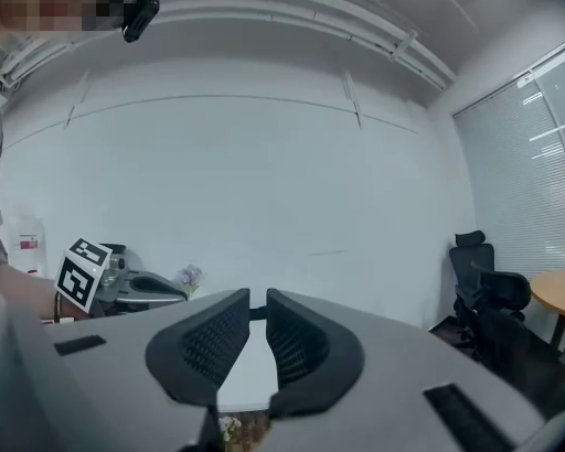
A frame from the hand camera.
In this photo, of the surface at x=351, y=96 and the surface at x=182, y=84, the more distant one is the surface at x=351, y=96.
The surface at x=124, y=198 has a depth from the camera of 0.687 metres.
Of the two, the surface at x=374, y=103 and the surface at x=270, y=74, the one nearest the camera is the surface at x=270, y=74.
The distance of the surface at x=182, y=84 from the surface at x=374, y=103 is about 1.553 metres.
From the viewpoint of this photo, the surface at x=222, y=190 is 0.843 metres away.
